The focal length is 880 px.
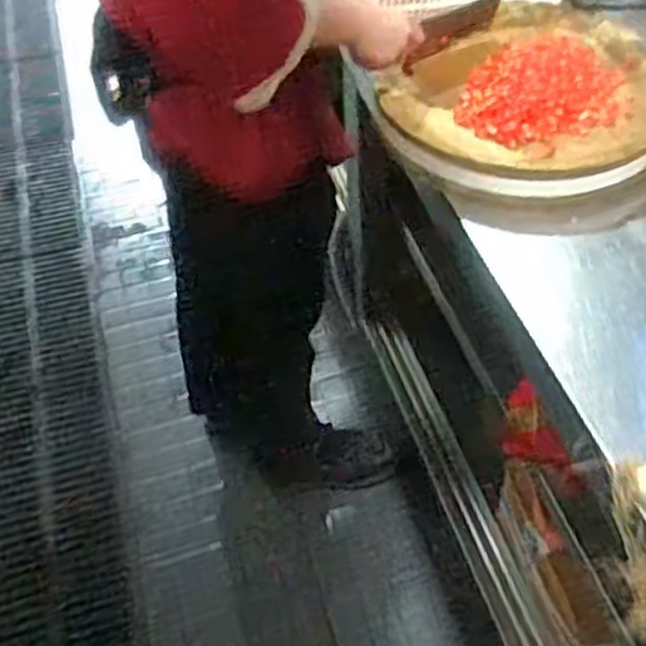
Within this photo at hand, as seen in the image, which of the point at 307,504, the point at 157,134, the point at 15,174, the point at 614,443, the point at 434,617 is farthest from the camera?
the point at 15,174

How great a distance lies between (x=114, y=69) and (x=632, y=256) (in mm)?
683

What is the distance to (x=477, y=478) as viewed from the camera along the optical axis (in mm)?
1648

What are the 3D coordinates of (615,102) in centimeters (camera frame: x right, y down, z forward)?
(38.9, -29.4, 112.3)

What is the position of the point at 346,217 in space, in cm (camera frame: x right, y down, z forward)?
(5.0, -21.7, 179.0)

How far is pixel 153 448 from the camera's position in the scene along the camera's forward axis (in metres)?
1.845

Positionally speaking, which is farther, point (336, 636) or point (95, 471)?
point (95, 471)

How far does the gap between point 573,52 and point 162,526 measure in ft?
3.785

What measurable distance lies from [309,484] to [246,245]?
0.480m

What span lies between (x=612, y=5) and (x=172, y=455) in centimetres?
119.9

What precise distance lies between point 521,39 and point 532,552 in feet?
2.592

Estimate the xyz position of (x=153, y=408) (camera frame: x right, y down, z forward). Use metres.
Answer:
(-0.344, 0.168, 1.897)

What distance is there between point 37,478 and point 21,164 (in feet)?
3.226

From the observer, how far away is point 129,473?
1.836 m

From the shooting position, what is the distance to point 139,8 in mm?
1051

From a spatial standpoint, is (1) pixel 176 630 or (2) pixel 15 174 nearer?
(1) pixel 176 630

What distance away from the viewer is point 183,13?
1051 millimetres

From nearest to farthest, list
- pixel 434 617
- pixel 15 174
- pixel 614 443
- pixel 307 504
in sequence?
pixel 614 443, pixel 434 617, pixel 307 504, pixel 15 174

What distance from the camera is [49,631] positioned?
5.339 feet

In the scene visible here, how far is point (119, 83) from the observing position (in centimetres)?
111.8

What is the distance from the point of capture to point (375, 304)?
1823 mm

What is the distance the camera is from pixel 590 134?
3.541 ft

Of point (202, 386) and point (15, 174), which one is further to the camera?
point (15, 174)
